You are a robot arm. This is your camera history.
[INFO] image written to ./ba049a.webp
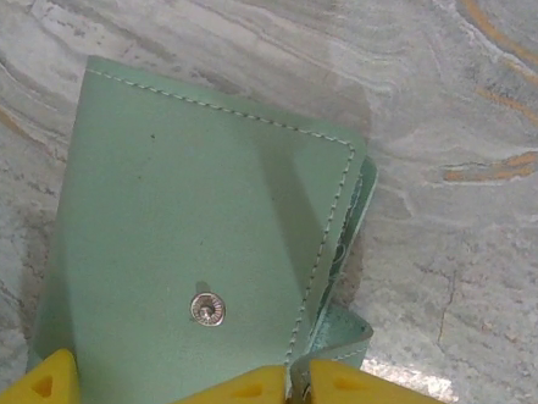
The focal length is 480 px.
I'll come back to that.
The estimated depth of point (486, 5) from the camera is four inches.
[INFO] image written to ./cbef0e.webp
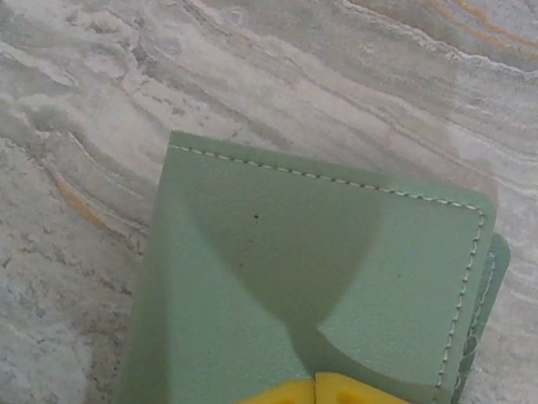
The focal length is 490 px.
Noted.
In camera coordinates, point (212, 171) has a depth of four inches.
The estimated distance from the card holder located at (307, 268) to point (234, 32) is two inches.
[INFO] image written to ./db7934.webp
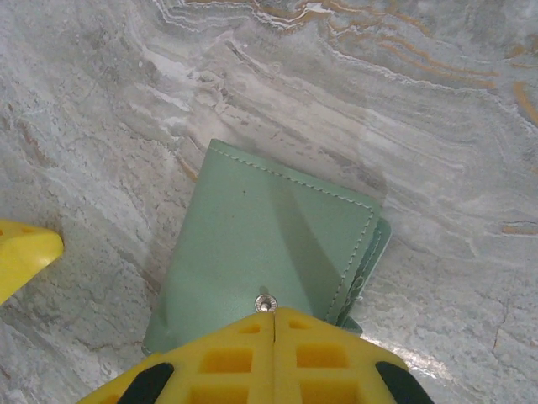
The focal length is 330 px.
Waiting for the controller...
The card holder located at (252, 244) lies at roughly five inches from the camera.
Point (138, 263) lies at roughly seven inches from the camera.
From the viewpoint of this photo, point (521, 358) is five inches away.
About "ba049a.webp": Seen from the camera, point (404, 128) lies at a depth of five inches.
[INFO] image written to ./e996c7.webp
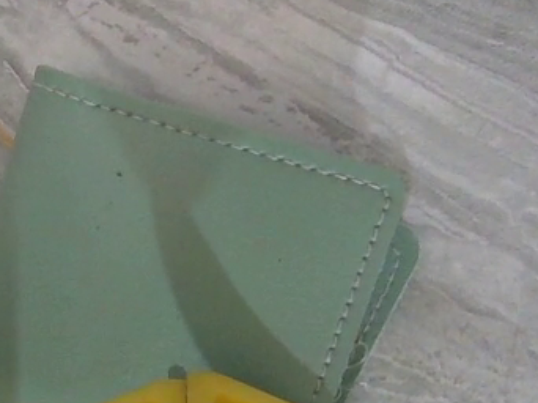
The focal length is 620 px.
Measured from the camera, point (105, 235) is five inches away.
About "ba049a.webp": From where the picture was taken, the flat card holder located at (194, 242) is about five inches away.
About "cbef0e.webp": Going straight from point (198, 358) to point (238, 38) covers three inches.
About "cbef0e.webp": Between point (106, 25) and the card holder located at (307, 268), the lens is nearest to the card holder located at (307, 268).
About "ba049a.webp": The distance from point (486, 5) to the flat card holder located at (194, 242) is four inches.
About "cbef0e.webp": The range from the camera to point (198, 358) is four inches.
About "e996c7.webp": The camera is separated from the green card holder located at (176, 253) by five inches.
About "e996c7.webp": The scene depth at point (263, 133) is five inches.
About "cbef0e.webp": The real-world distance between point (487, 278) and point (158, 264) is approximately three inches.
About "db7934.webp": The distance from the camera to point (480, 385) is five inches.
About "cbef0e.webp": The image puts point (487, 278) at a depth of four inches.
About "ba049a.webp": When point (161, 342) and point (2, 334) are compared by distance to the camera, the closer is point (161, 342).
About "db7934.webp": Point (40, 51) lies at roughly seven inches from the camera.
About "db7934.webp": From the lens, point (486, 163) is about five inches away.
